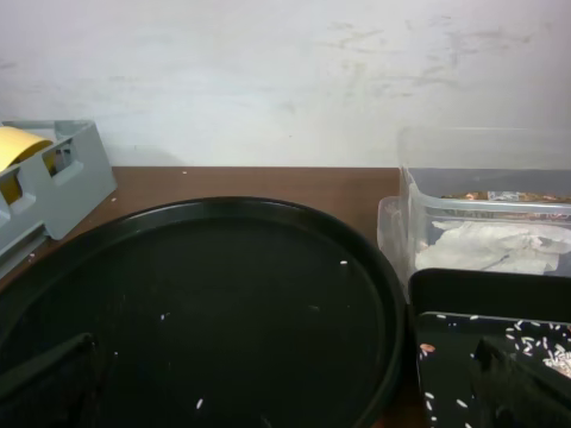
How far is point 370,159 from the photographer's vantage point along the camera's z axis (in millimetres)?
612

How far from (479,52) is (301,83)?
0.244 metres

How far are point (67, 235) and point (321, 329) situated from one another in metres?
0.345

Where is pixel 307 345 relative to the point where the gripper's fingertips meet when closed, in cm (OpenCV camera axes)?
(1.8, 6.9, 21.1)

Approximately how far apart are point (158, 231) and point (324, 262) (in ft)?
0.678

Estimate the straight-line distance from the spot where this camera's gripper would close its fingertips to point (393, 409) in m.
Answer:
0.204

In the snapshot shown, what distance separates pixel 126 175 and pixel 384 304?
48.2cm

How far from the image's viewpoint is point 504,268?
0.334m

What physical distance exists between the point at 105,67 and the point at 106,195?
0.200 metres

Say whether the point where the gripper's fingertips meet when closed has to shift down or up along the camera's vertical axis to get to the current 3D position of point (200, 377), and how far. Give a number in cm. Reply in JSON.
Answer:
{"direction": "down", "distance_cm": 8.6}

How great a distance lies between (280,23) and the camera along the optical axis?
1.728ft

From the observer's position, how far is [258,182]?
58.8 centimetres

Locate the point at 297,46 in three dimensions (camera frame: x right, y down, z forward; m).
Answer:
(0.018, -0.234, 0.540)

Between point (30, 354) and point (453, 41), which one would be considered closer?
point (30, 354)

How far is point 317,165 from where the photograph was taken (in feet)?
2.060

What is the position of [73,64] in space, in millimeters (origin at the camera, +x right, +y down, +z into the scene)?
(-328, -231, 592)

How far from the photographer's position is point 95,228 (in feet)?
1.458

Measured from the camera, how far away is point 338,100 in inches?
22.45

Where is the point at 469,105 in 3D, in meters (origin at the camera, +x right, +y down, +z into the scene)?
(0.263, -0.156, 0.549)

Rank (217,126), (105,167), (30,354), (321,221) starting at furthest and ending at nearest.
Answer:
(217,126)
(105,167)
(321,221)
(30,354)

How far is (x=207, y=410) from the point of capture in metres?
0.261

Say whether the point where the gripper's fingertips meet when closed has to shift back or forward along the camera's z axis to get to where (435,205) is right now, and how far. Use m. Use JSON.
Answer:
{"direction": "forward", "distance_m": 0.199}

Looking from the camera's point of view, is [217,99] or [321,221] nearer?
[321,221]

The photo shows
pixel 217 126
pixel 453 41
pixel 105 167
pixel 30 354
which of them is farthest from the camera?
pixel 217 126

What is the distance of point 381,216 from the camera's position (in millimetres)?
464

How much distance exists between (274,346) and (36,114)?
59.5cm

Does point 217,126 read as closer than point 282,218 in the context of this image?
No
